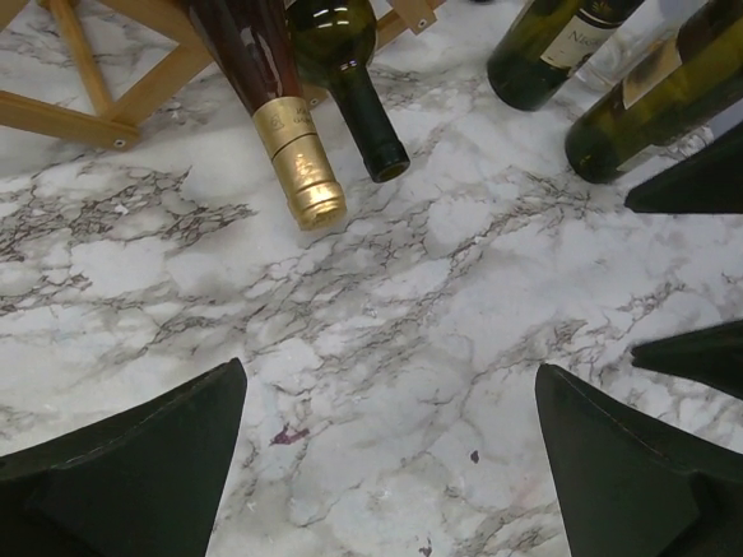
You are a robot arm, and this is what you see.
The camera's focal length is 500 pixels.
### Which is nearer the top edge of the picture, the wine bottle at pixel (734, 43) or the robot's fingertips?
the wine bottle at pixel (734, 43)

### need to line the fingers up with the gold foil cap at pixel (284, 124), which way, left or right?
left

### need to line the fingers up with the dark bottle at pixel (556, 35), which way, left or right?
right

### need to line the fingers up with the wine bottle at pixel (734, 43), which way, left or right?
right

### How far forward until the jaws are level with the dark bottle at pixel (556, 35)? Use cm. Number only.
36.2

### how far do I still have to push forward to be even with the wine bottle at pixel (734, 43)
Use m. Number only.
0.289

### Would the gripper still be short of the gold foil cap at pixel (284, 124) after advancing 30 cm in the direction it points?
no

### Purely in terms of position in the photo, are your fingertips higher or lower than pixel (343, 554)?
higher

